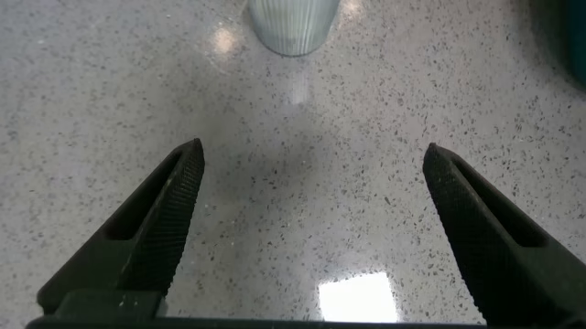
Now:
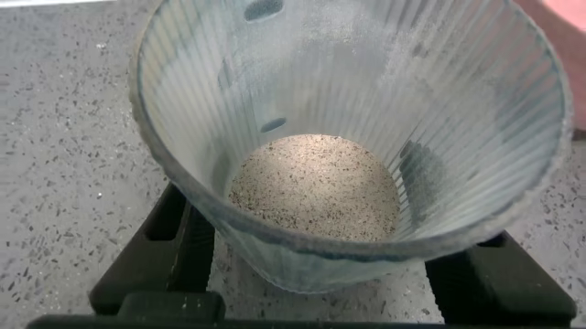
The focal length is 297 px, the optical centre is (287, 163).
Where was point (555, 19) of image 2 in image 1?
out of view
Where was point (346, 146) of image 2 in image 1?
out of view
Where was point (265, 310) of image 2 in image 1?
[268, 67]
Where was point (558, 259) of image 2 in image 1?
[426, 37]
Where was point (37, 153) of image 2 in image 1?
out of view
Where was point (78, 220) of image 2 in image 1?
[160, 30]
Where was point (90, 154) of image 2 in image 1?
out of view
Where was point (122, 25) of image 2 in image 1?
out of view
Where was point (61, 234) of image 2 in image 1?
[154, 37]
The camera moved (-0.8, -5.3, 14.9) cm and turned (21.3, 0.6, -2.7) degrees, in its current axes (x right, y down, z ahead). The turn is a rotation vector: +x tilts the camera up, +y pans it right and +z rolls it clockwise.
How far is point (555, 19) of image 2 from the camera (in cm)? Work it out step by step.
In image 1: out of view, so can't triangulate
Depth by eye ≈ 13.4 cm
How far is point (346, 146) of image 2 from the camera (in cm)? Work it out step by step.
In image 1: out of view, so can't triangulate
Depth by eye ≈ 16.6 cm
